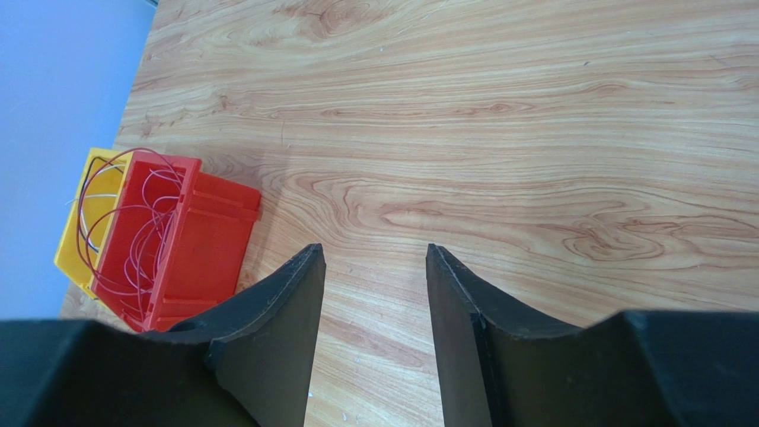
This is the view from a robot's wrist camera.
1. Would a 50 millimeters advance of the TCP along its approach vector fall short of the red plastic bin at pixel (x=198, y=264)? Yes or no?
Yes
2. Say how far the tool tip is from the yellow bin at pixel (x=104, y=190).
446 millimeters
3. Tell me which way, left or right, the TCP should go for the red plastic bin at pixel (x=198, y=264).
Left
